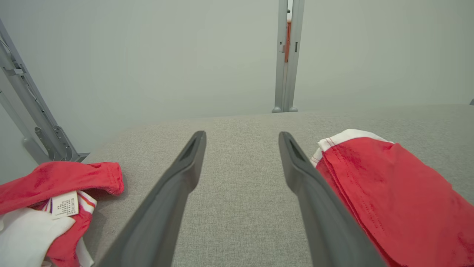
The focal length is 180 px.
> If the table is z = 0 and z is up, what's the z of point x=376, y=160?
67 millimeters
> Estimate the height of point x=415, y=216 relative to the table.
36 millimeters
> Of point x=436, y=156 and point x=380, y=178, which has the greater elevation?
Point x=380, y=178
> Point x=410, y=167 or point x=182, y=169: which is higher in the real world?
Point x=182, y=169
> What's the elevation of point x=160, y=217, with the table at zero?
159 millimeters
